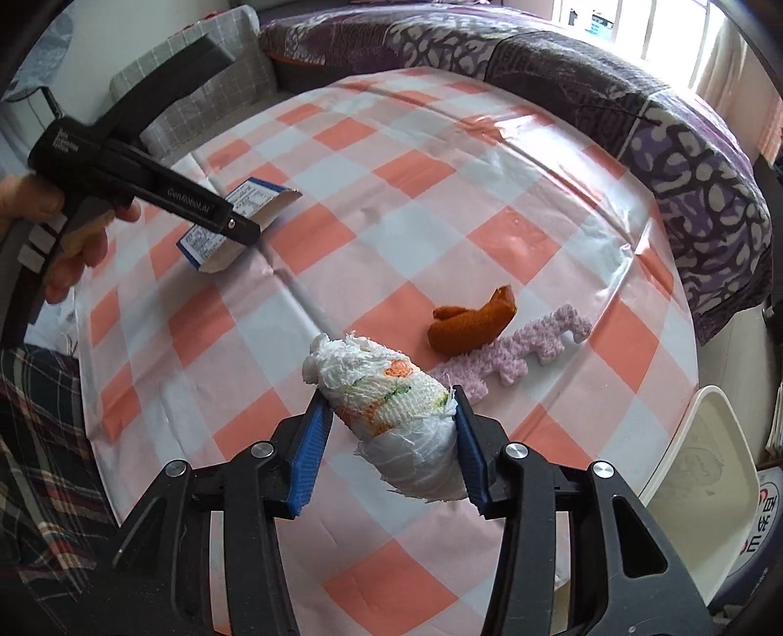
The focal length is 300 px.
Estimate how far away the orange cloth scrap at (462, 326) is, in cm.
16.9
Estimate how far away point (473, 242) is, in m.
0.209
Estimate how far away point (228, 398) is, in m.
0.169
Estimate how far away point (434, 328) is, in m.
0.167
